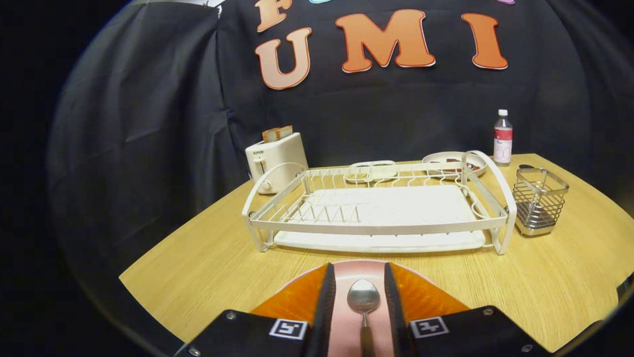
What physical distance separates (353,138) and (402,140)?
7.32 inches

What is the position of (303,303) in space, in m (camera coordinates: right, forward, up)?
(-0.011, 0.100, -0.078)

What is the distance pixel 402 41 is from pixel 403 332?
0.859 metres

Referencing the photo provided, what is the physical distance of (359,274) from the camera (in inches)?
9.39

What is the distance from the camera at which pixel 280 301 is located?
3.99 inches

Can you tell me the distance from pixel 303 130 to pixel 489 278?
2.745 feet

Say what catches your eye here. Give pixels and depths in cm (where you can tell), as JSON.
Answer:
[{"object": "bottle", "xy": [503, 137], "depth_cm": 43.2}, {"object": "spoon", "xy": [364, 307], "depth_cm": 17.7}, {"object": "wire basket", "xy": [540, 200]}, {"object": "table", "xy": [555, 281]}, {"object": "dish rack", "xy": [377, 212], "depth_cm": 38.6}, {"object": "toaster", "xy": [276, 159], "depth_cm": 57.3}]

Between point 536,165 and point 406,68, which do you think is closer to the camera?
point 536,165

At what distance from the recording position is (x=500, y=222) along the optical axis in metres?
0.187

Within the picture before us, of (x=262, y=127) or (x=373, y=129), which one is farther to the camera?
(x=262, y=127)

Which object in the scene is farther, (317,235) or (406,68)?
(406,68)

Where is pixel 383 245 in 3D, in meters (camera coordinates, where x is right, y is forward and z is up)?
(0.094, 0.290, -0.112)

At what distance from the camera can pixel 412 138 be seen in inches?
28.27

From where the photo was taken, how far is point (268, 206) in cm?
37.9

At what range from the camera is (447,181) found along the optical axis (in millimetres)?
444

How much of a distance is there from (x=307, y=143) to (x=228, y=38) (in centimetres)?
78.3

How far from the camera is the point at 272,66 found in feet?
2.631

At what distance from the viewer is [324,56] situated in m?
0.710
